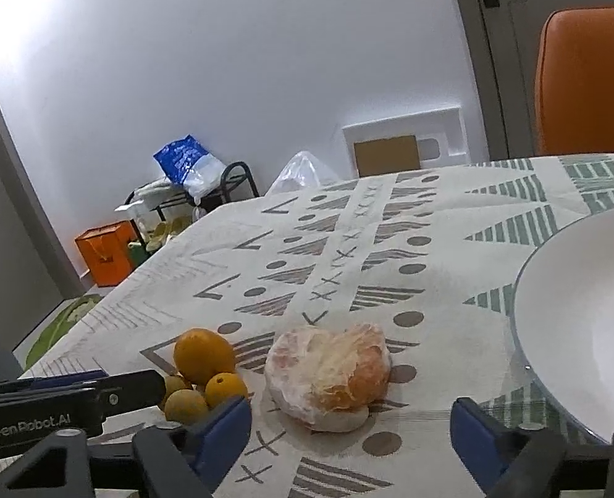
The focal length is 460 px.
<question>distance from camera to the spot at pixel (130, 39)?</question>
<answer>The spot at pixel (130, 39) sits about 193 centimeters away.</answer>
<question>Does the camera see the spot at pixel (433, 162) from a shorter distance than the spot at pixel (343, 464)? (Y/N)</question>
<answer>N.</answer>
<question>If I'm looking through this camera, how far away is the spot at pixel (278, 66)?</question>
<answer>Looks like 176 centimeters.</answer>
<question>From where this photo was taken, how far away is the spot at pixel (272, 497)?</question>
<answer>Looks like 19 centimeters.</answer>
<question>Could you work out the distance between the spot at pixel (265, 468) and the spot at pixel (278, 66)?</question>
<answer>Estimated: 177 centimeters.</answer>
